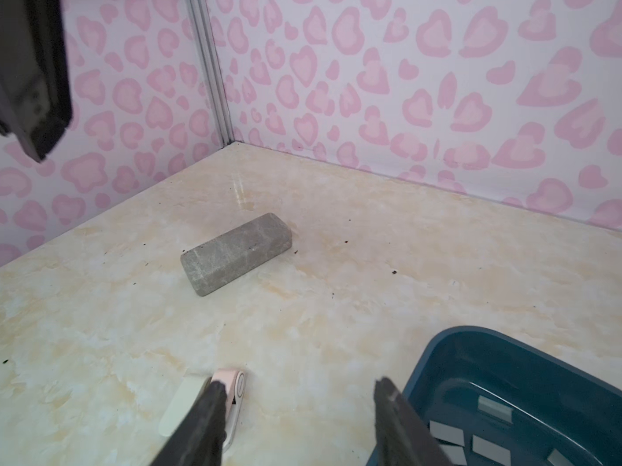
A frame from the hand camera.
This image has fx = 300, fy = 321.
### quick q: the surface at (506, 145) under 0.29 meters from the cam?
No.

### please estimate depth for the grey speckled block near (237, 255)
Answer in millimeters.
Its depth is about 417 millimeters.

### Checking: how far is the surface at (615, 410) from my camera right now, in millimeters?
Around 230 millimeters.

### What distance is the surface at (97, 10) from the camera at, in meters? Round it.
Around 0.56 meters.

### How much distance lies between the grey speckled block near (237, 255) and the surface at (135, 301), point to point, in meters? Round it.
Somewhere around 0.16 meters.

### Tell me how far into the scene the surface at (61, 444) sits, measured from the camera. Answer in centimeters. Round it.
It's roughly 28 centimeters from the lens.

